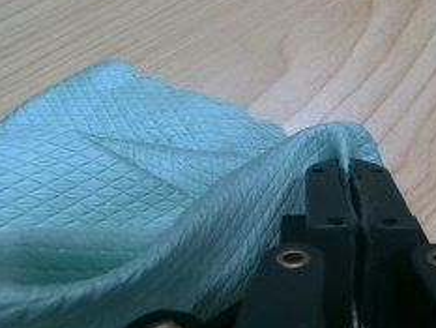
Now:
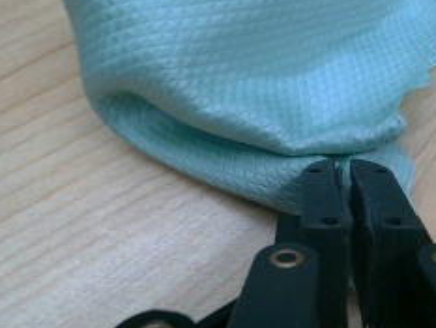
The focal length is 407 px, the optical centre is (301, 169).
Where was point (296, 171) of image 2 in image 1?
moved
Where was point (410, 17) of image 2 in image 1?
hidden
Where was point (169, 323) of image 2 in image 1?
on the gripper
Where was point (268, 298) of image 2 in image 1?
on the gripper
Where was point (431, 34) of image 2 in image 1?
hidden
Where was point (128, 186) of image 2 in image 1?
out of view
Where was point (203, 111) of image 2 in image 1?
out of view
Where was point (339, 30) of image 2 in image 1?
hidden
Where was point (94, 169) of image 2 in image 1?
out of view
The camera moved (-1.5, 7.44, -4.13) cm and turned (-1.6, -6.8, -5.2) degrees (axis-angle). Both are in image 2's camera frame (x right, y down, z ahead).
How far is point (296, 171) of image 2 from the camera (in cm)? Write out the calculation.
Same point in image 1: it moved, so can't triangulate
Depth ≈ 9.8 cm
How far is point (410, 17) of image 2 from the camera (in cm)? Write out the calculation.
Same point in image 1: hidden, so can't triangulate
Depth ≈ 14.4 cm
